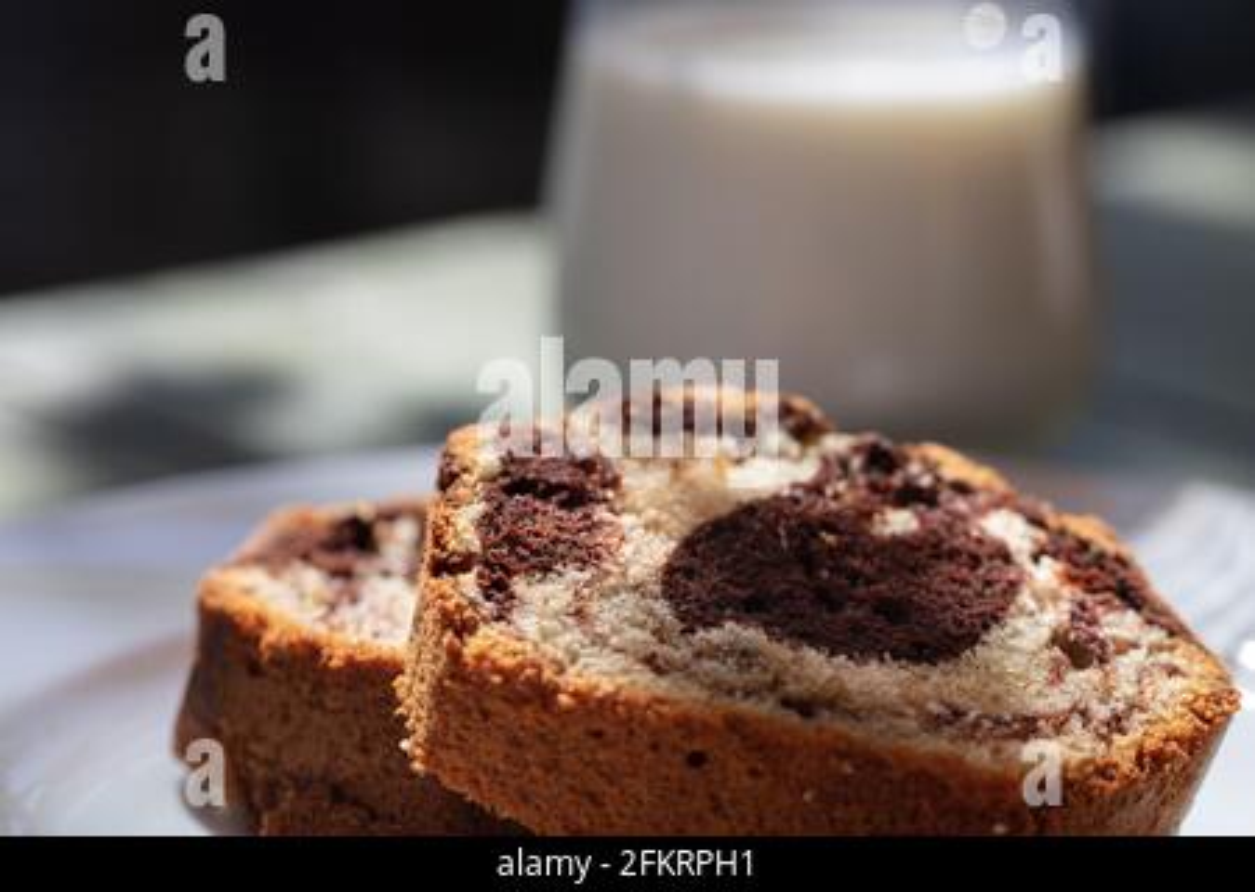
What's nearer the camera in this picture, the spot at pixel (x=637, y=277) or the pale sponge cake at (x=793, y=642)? the pale sponge cake at (x=793, y=642)
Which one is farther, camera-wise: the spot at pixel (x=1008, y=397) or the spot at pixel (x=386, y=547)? the spot at pixel (x=1008, y=397)
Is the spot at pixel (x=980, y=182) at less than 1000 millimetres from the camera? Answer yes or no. yes
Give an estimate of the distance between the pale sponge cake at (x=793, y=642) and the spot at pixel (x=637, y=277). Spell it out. one hundred sixty-three millimetres
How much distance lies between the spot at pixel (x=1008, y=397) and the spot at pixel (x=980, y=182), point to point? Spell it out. thirty-seven millimetres
